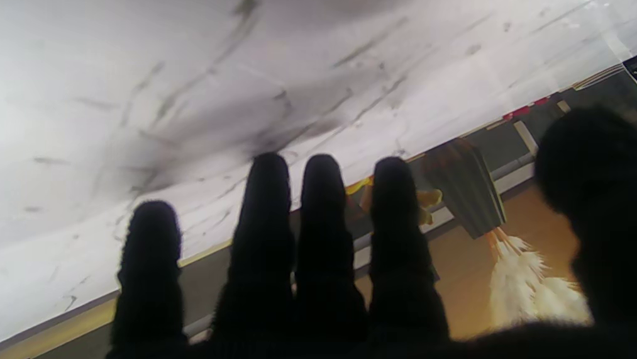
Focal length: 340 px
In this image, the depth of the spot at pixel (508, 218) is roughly 25.8 inches.
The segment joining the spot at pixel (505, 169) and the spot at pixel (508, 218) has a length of 3.9 inches.
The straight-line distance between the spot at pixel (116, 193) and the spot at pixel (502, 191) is 27.4 inches.
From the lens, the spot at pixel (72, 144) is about 3.3 inches away.
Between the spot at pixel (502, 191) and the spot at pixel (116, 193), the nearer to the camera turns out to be the spot at pixel (116, 193).
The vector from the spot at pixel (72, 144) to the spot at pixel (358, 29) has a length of 3.0 inches.
